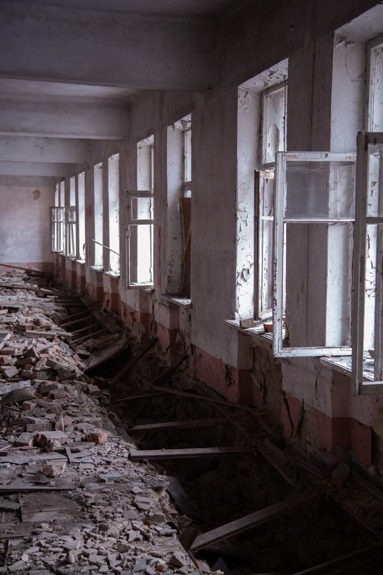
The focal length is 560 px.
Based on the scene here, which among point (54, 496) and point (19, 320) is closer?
point (54, 496)

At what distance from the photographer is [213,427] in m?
6.33

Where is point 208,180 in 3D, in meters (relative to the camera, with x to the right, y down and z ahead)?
(0.20, -1.24, 6.50)

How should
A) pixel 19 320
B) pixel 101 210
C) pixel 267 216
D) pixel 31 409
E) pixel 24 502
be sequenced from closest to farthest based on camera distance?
pixel 24 502 → pixel 267 216 → pixel 31 409 → pixel 19 320 → pixel 101 210

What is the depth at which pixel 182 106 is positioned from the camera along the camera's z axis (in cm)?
734

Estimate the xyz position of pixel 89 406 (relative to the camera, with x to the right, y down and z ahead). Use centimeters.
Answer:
(-124, 145, 680)

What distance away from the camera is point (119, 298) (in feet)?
40.4

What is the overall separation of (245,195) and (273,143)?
0.58m

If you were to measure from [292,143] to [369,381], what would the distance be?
211cm

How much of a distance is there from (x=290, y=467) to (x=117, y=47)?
4347 mm

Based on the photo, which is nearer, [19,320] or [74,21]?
[74,21]

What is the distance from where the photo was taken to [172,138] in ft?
26.3

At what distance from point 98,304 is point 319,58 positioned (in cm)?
1027

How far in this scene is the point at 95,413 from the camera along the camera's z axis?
259 inches

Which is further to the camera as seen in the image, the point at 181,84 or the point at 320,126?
the point at 181,84

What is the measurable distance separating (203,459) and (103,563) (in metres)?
2.90

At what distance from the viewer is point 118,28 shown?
221 inches

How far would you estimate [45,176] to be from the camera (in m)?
22.3

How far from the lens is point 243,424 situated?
18.2ft

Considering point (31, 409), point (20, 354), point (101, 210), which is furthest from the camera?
point (101, 210)

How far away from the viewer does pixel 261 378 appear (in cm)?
575

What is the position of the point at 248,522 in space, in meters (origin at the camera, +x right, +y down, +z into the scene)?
(0.43, 1.78, 4.25)

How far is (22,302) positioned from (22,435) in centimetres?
897
